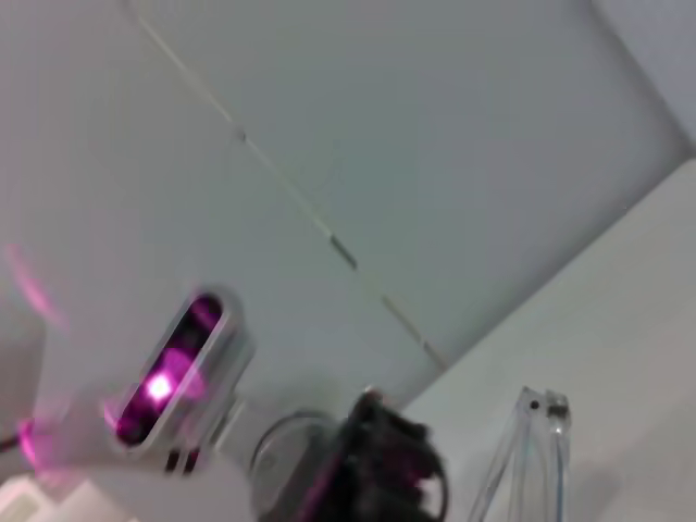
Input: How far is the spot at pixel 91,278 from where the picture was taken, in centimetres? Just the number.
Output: 69.3
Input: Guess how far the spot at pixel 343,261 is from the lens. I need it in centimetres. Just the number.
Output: 72.6
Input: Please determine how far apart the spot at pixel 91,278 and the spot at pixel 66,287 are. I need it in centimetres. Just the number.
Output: 2.7
